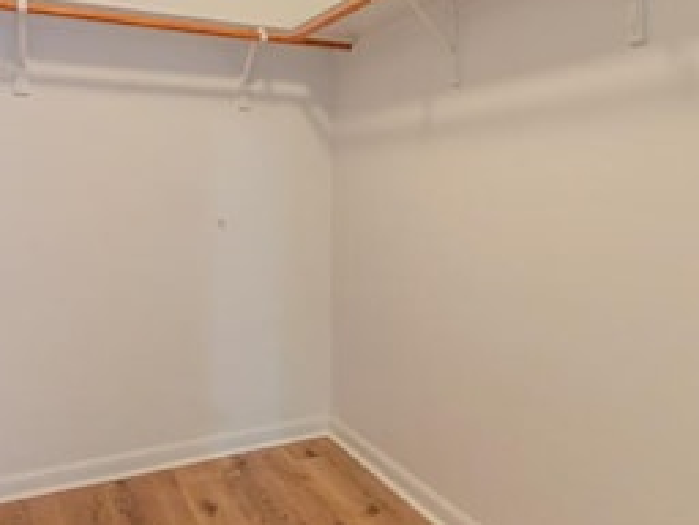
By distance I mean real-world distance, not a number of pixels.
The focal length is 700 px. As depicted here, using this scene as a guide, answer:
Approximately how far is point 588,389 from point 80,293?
1891 millimetres

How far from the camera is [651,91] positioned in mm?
1431

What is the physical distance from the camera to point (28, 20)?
2603 millimetres

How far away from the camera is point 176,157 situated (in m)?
2.85

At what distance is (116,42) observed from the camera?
272 cm

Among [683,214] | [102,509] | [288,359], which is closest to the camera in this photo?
[683,214]

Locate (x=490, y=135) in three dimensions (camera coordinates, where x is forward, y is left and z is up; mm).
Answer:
(2023, -428, 382)

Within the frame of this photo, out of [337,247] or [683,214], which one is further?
[337,247]

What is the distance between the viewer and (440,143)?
2.28m

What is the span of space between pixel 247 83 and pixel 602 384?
1911 millimetres

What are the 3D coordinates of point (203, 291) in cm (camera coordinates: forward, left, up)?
(296, 54, -9)

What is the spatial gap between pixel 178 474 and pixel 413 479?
91 cm

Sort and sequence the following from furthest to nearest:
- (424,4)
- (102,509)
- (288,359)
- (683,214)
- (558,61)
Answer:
(288,359) → (102,509) → (424,4) → (558,61) → (683,214)

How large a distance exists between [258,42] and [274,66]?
0.25 meters

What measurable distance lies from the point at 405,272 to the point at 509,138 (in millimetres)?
775

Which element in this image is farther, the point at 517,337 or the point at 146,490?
the point at 146,490

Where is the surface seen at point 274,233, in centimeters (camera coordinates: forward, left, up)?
(305, 28, 14)

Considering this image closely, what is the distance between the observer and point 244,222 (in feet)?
9.80

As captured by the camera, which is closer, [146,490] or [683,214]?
[683,214]

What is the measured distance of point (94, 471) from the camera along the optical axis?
113 inches

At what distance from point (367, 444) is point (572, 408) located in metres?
1.29

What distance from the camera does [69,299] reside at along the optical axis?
278cm

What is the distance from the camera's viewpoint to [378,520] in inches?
95.9
